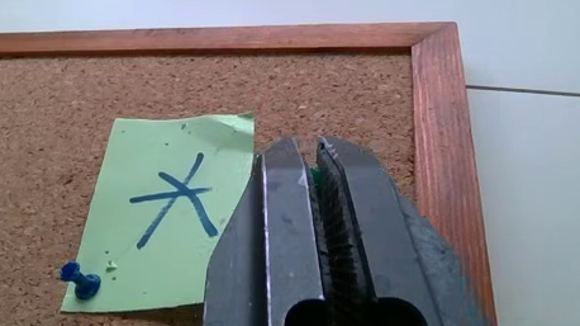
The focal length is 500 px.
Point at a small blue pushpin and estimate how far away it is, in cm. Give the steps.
Position in the image: (80, 279)
Endpoints: (61, 270), (96, 292)
Span in the image = √((96 - 61)² + (292 - 270)²) = 41 px
Actual span ≈ 1.2 cm
Distance = focal length × actual span / span in the image = 500 × 1.2 / 41 = 14.6 cm
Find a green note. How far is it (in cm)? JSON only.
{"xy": [169, 212], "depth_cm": 16.1}
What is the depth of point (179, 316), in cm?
13.6
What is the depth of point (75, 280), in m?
0.141
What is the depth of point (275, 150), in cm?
8.7
